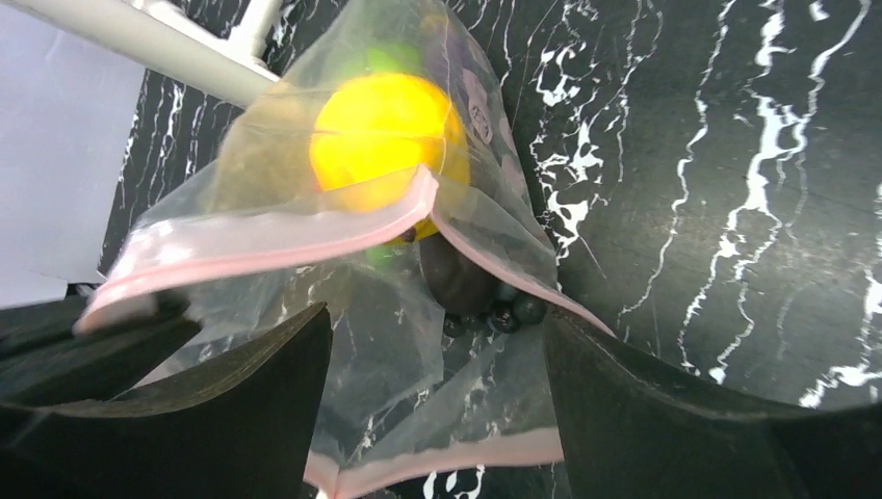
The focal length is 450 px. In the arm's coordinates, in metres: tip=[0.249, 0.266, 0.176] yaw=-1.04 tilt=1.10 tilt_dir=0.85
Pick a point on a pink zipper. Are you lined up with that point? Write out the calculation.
Pink zipper: at (270, 244)
Spot straight below the gripper: (571, 313)
Offset right in the image ≈ -0.004 m
Offset up in the image ≈ 0.014 m
Image right, in the arm's axes = (cos(yaw), sin(yaw)) = (cos(-1.04), sin(-1.04)) = (0.506, -0.862)
Image up, in the arm's axes = (-sin(yaw), cos(yaw)) = (0.862, 0.506)
Move = offset right * image right + offset up * image up = -0.004 * (0.506, -0.862) + 0.014 * (0.862, 0.506) = (0.010, 0.011) m
Target = tip + move = (0.249, 0.266) + (0.010, 0.011) = (0.259, 0.277) m
Distance to move = sqrt(0.010^2 + 0.011^2) = 0.015 m
Lined up (within 0.02 m)? 0.015 < 0.02, so yes
